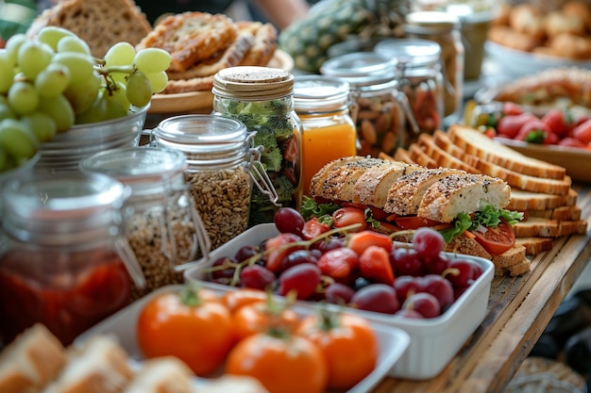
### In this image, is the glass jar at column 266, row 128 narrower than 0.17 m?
yes

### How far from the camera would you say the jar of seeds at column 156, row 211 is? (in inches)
33.5 in, roughly.

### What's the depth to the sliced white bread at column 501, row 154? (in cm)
Roughly 121.5 cm from the viewpoint.

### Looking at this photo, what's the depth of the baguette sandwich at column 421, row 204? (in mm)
Estimated at 977 mm.

